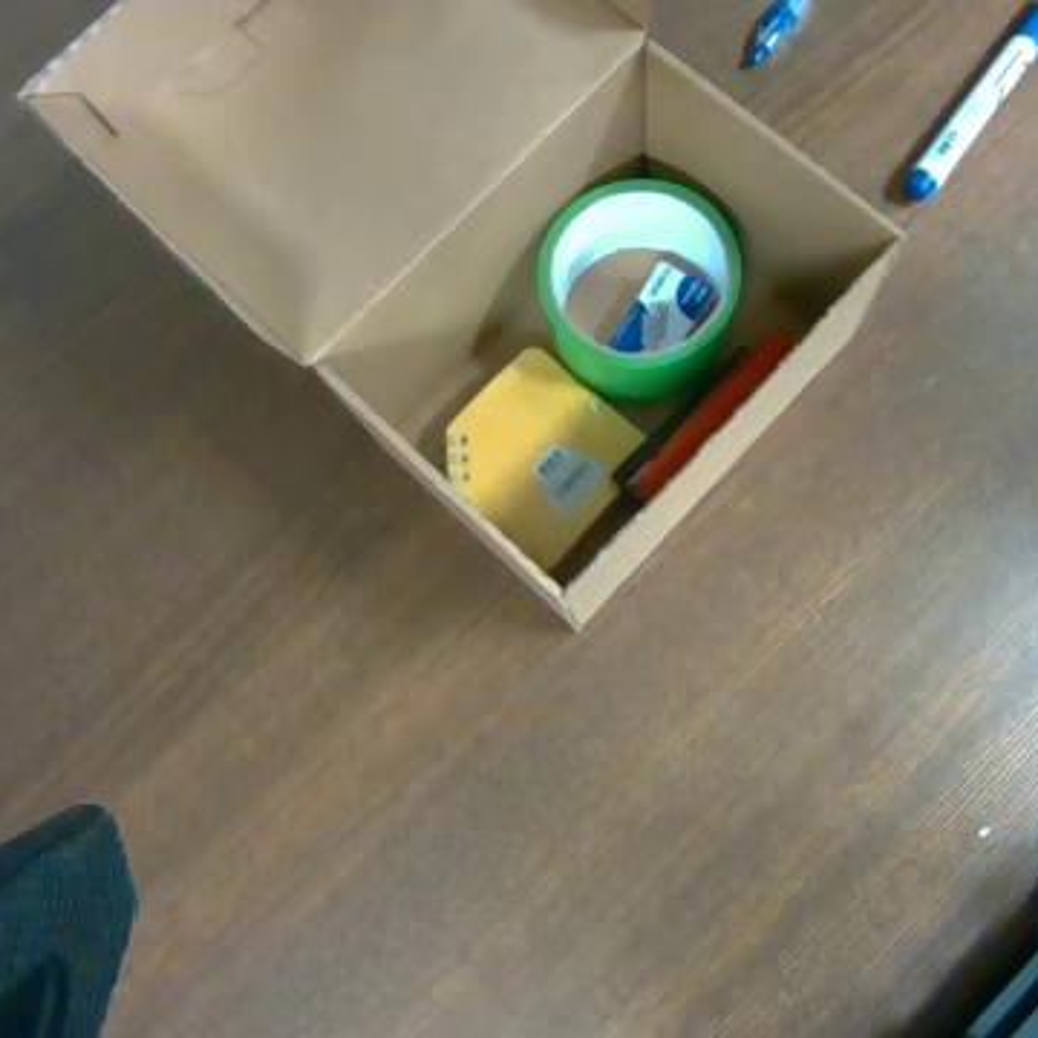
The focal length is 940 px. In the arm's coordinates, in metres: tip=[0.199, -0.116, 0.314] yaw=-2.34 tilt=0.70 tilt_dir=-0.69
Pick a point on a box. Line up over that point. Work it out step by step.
Box: pixel (347, 145)
Where the gripper would land: (640, 771)
Offset right in the picture ≈ -0.116 m
Offset up in the picture ≈ 0.243 m
Picture right, in the arm's axes = (cos(yaw), sin(yaw)) = (cos(-2.34), sin(-2.34)) = (-0.696, -0.718)
Picture up, in the arm's axes = (-sin(yaw), cos(yaw)) = (0.718, -0.696)
Move = offset right · picture right + offset up · picture up = -0.116 · (-0.696, -0.718) + 0.243 · (0.718, -0.696) = (0.255, -0.086) m
Target = tip + move = (0.199, -0.116) + (0.255, -0.086) = (0.454, -0.202) m
Distance to move = √(0.255² + (-0.086)²) = 0.269 m
Lined up to begin with (within 0.02 m)? 0.269 ≥ 0.02, so no
